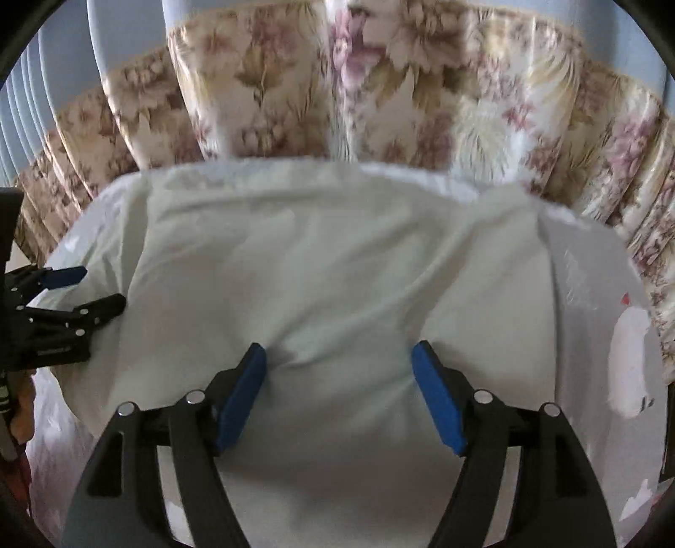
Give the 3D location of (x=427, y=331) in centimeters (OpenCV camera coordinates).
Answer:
(4.8, 2.9, 13.2)

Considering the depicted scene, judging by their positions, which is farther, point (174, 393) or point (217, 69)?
point (217, 69)

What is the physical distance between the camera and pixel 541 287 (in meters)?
0.142

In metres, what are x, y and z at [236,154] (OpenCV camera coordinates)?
(-0.160, -0.194, 0.356)

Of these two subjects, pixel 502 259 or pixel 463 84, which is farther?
pixel 463 84

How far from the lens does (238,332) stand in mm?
131

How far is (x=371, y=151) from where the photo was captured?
1.087 ft

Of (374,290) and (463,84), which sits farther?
(463,84)

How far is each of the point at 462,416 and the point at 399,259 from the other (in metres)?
0.100

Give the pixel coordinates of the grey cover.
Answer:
(591, 304)

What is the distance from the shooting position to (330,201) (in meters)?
0.176

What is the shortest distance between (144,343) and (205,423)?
9.9 centimetres

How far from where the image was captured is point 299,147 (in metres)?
0.427

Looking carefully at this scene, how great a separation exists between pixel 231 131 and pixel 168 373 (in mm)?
353

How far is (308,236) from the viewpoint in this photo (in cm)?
16.3

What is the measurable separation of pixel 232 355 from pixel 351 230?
0.334ft

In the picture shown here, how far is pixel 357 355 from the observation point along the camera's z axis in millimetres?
124

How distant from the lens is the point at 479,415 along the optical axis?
0.212 ft
